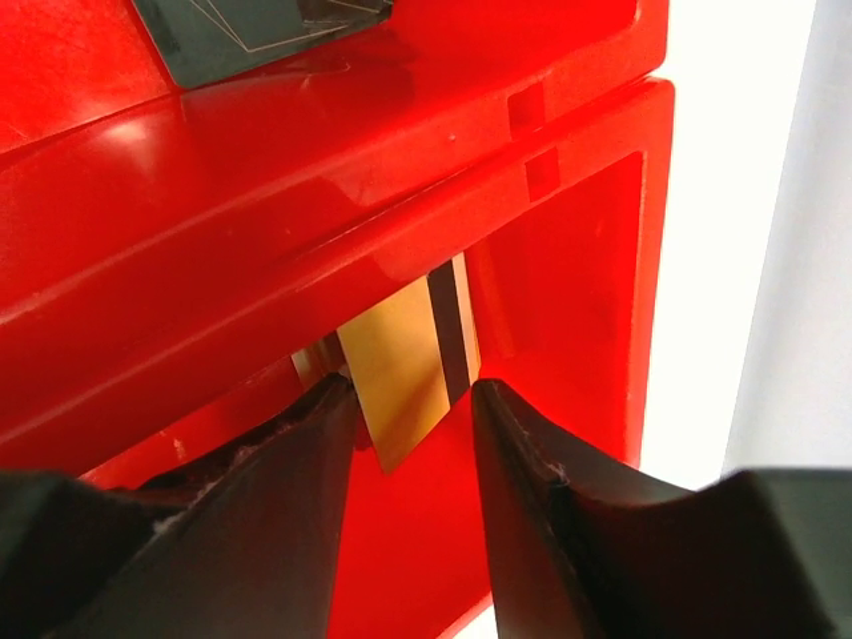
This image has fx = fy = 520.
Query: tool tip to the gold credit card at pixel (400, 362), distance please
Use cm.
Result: 1.3 cm.
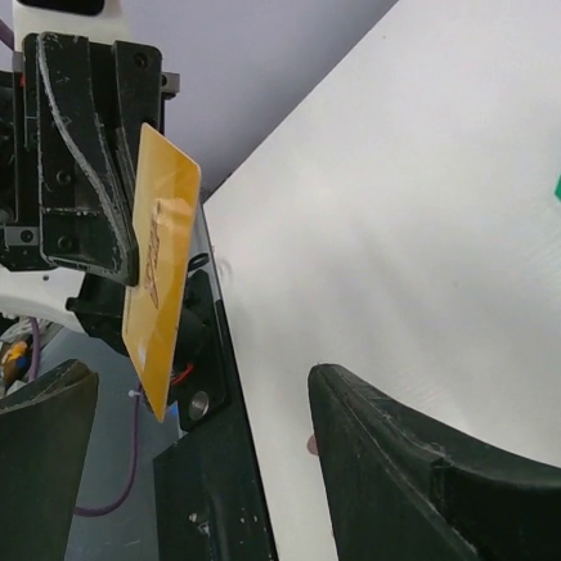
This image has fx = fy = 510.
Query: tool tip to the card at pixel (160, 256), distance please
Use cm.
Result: 3.6 cm.
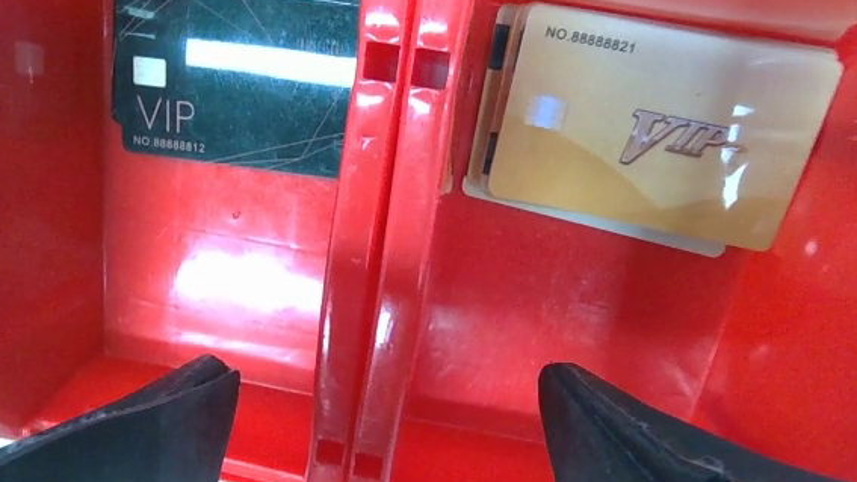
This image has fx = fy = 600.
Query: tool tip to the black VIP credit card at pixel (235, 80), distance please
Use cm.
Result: 10.4 cm.
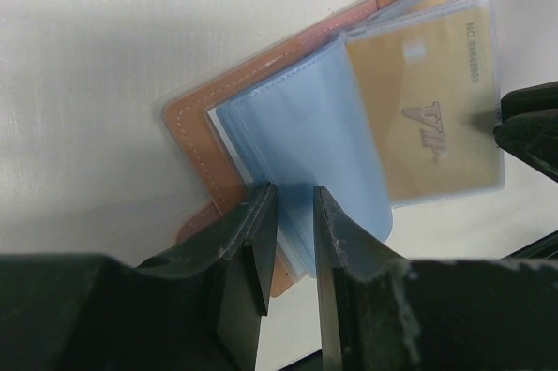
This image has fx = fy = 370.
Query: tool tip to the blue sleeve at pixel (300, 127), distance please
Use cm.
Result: 2.5 cm.
